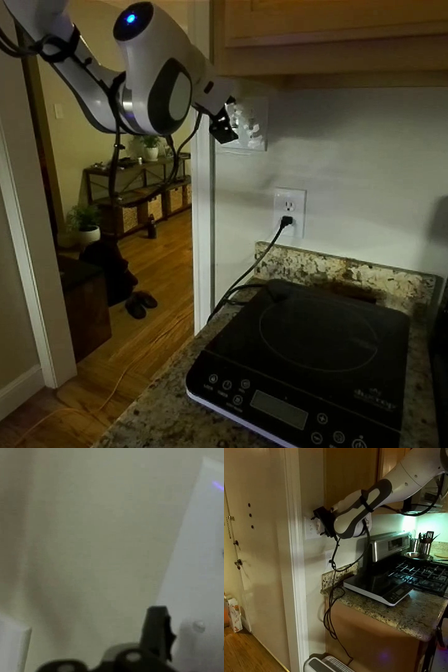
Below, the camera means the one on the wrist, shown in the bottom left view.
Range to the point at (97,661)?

25.6 centimeters

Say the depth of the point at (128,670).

10.9 centimeters

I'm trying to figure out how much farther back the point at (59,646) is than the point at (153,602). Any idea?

5.1 centimeters

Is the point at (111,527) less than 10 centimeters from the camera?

no

